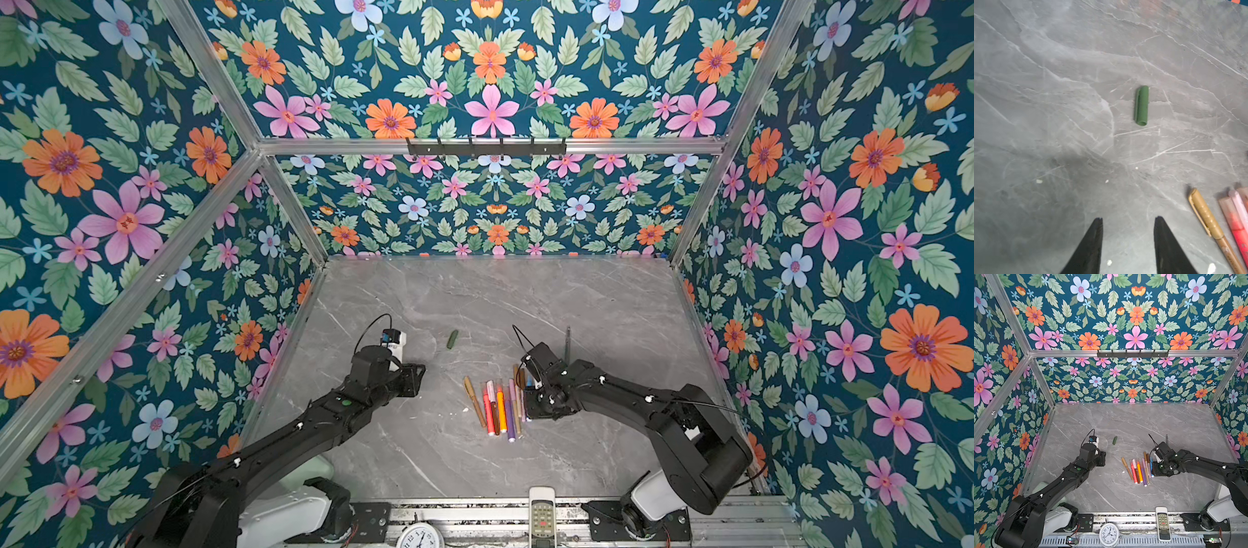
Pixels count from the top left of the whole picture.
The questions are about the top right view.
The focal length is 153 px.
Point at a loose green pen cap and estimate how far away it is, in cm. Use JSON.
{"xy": [1142, 105], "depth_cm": 21.1}
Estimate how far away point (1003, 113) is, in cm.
17.1
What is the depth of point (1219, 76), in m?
0.299
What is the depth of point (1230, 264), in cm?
18.1
